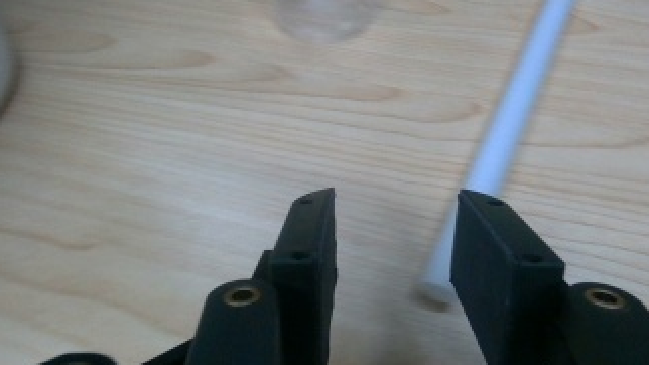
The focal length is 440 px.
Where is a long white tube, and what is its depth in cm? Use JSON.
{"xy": [490, 166], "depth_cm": 15.7}
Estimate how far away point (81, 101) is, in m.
0.181
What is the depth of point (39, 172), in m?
0.163
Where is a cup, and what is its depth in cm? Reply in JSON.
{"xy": [325, 3], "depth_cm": 20.3}
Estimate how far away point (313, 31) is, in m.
0.197
